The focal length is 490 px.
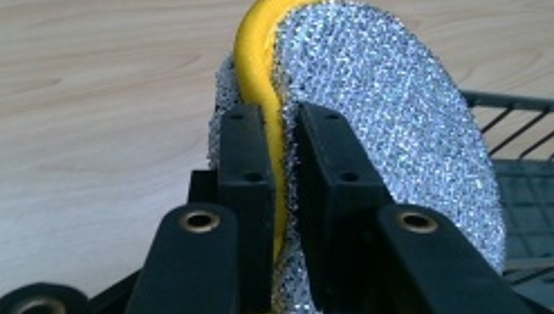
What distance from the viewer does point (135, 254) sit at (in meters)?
0.258

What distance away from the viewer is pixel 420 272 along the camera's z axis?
63 millimetres

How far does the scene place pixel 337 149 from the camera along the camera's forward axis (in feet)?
0.294

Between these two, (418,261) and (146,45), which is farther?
(146,45)

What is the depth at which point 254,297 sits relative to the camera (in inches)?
3.26

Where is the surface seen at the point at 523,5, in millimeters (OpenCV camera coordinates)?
(273, -169, 555)

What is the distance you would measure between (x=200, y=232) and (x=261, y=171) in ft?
0.055

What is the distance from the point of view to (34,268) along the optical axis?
23.6 centimetres

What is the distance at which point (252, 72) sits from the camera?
12.0cm

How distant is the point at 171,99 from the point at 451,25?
0.999 feet

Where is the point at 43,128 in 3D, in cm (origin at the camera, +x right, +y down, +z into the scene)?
(-13.7, -1.6, 27.3)

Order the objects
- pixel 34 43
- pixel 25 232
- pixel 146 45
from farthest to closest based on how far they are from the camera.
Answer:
pixel 146 45, pixel 34 43, pixel 25 232

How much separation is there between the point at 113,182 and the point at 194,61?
0.368ft

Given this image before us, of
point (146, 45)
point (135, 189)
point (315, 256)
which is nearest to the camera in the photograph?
point (315, 256)

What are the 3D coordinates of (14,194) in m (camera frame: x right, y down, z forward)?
(-0.139, 0.020, 0.248)

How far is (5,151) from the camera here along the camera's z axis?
0.845ft

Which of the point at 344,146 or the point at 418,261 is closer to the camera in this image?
the point at 418,261

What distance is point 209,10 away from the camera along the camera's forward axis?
0.373 m

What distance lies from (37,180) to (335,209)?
0.741ft

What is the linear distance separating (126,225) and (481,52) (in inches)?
14.67

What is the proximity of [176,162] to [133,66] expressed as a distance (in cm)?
7.7

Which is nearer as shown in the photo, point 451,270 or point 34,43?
point 451,270

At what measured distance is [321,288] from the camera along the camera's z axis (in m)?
0.085
